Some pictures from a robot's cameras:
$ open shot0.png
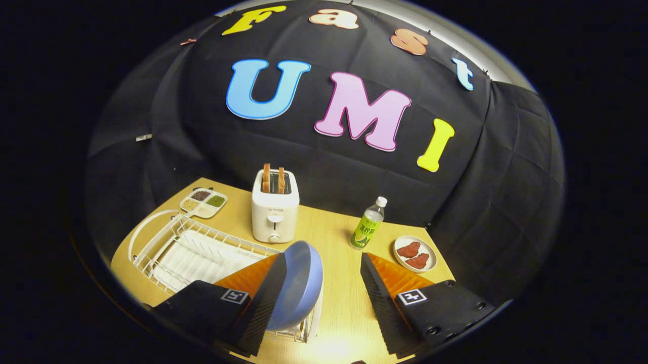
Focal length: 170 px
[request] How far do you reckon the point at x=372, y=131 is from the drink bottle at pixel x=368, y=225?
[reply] 40.3 centimeters
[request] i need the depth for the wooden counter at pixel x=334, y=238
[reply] 53.0 centimeters
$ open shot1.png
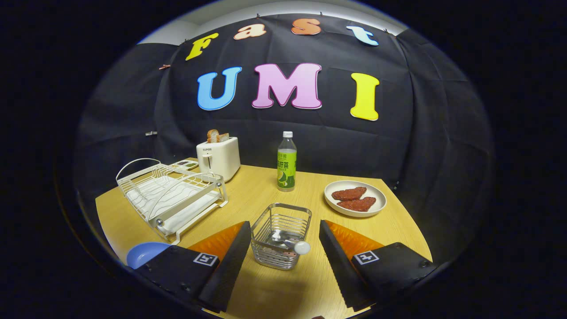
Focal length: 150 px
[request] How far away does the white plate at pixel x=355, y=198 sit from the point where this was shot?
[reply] 39.3 centimeters
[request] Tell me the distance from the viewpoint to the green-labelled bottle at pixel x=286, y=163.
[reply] 43.1 centimeters
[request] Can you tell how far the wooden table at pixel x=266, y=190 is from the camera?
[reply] 46.8 centimeters
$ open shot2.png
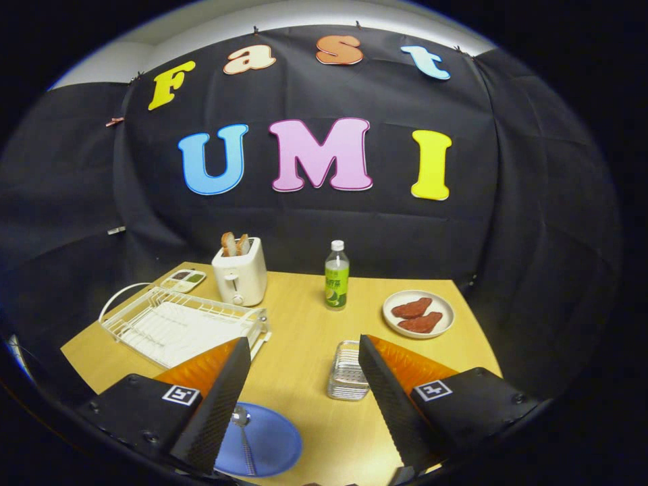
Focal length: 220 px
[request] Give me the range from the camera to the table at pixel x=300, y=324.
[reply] 51.5 centimeters
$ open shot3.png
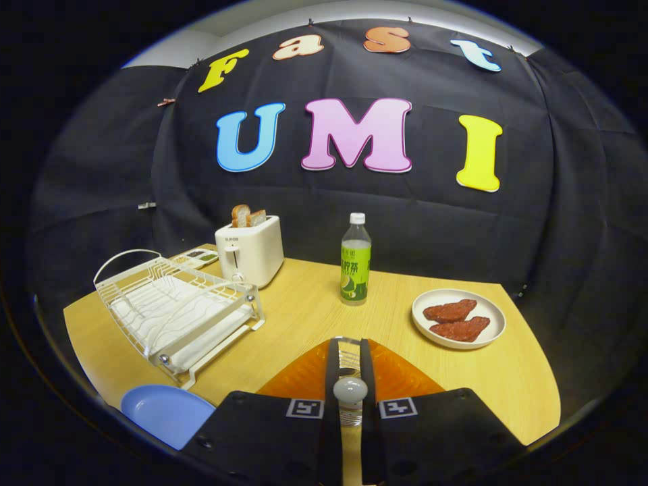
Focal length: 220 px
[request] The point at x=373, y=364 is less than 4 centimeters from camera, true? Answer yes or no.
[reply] no
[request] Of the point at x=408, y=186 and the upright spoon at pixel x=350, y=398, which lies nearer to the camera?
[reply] the upright spoon at pixel x=350, y=398
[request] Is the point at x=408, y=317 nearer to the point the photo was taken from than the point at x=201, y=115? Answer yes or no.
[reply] yes
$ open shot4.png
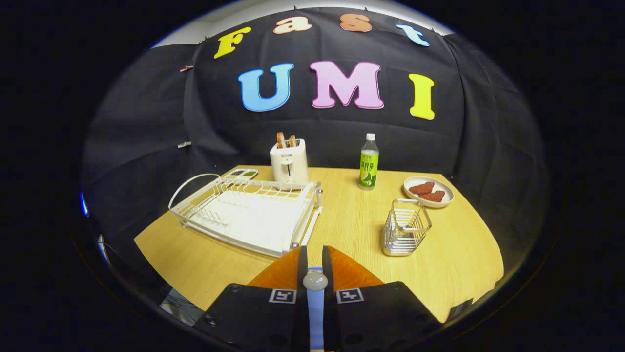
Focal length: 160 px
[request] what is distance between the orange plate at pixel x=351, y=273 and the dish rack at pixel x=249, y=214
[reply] 40.5 centimeters
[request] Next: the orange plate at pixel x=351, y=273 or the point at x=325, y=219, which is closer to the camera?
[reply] the orange plate at pixel x=351, y=273
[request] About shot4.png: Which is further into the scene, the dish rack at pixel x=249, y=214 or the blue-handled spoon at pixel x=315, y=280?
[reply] the dish rack
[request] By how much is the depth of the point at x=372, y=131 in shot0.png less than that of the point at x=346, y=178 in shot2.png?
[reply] 12.7 centimeters
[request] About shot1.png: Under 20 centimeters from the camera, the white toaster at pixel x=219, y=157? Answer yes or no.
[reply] no
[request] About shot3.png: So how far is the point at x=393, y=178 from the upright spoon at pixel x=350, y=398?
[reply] 65.1 centimeters
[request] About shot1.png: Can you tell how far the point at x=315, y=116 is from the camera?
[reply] 64.5 centimeters
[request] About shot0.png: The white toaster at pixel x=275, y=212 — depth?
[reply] 37.3 centimeters
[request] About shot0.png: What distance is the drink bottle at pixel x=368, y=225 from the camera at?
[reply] 44.9 centimeters
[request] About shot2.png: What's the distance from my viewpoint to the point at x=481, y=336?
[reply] 40.5 centimeters
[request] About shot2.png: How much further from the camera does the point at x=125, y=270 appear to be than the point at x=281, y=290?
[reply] 13.2 centimeters
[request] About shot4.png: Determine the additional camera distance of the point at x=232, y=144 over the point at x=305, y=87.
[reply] 21.1 centimeters
